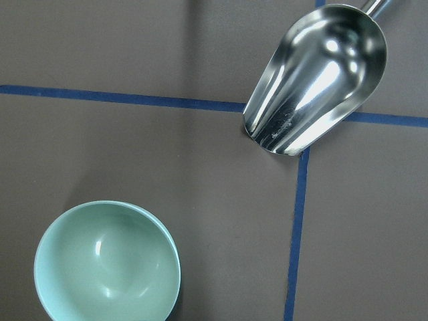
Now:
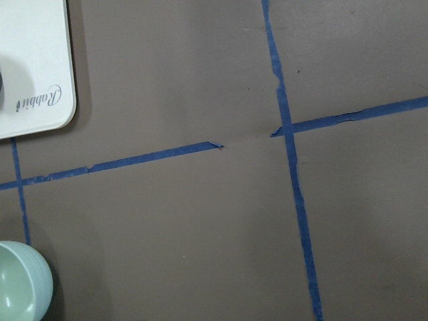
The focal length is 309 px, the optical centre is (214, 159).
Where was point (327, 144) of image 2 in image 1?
out of view
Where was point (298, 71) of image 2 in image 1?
out of view
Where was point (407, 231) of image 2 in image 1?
[17, 198]
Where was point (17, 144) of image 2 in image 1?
out of view
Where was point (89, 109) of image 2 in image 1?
out of view
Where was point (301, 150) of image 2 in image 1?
out of view
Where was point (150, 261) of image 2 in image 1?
out of view
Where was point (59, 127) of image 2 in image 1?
out of view
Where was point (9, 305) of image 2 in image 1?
out of view
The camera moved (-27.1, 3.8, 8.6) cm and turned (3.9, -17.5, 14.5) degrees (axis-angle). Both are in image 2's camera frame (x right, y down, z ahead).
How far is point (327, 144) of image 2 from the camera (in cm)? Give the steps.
Match in image 1: out of view, so can't triangulate
Estimated depth ≈ 31.8 cm
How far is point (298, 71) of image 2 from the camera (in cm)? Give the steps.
Match in image 1: out of view, so can't triangulate
Estimated depth ≈ 32.6 cm
